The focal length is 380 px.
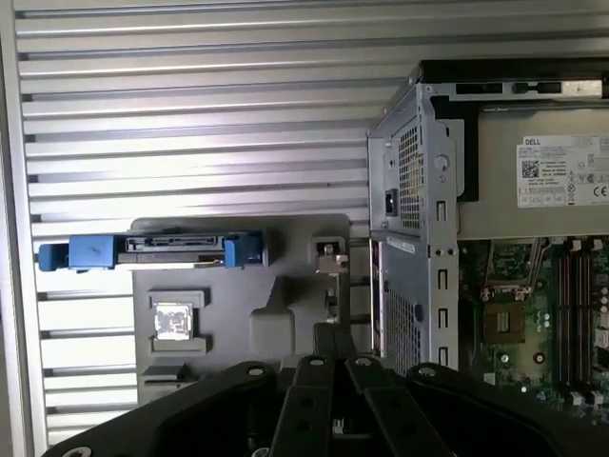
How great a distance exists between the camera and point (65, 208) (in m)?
0.374

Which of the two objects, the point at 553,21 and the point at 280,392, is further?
the point at 553,21

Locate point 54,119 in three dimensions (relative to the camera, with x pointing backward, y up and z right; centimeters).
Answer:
(-37.0, 11.3, -24.9)

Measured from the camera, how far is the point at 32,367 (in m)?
0.380

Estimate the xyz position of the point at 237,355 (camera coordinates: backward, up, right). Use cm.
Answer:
(-37.5, -12.2, -6.8)

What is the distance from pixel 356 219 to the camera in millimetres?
378

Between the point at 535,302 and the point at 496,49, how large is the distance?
25.5cm

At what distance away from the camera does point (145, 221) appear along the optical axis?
37.4 centimetres

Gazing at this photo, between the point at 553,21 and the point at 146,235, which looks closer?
the point at 146,235

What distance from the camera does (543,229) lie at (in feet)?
0.738

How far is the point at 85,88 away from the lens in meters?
0.369

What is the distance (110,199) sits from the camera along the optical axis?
1.229ft

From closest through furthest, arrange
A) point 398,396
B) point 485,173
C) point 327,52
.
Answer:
1. point 398,396
2. point 485,173
3. point 327,52

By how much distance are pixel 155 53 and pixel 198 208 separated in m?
0.159

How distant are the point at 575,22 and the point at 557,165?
0.254 meters

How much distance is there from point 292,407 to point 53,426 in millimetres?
423

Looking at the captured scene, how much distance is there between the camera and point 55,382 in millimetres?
382

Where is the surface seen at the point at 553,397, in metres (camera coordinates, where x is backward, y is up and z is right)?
(-0.375, -0.166, 0.251)

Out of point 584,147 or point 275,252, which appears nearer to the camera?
point 584,147

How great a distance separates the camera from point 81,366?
0.382 metres

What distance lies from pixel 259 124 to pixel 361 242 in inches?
6.12

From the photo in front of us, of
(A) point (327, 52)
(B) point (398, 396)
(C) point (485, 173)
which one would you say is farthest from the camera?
(A) point (327, 52)

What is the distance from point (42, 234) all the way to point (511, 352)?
1.598ft
